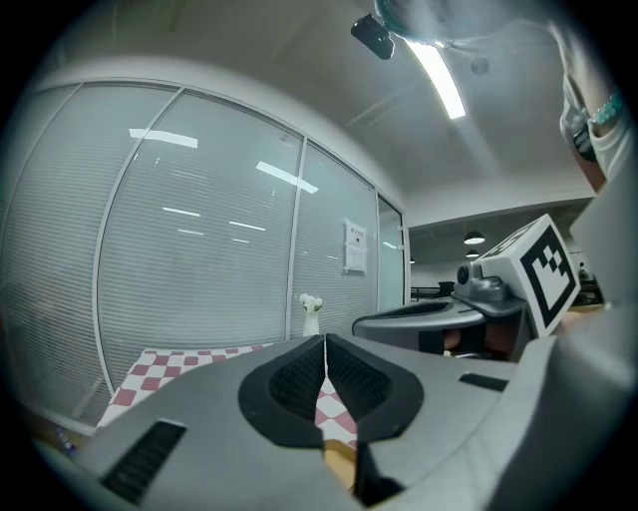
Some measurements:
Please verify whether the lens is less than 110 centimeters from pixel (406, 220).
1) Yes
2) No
2
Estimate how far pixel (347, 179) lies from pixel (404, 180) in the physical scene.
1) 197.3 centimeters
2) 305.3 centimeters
1
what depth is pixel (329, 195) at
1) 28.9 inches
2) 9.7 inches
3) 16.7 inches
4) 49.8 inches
4
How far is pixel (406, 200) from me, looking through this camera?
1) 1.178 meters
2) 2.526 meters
2
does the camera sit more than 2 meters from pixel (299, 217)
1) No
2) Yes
1
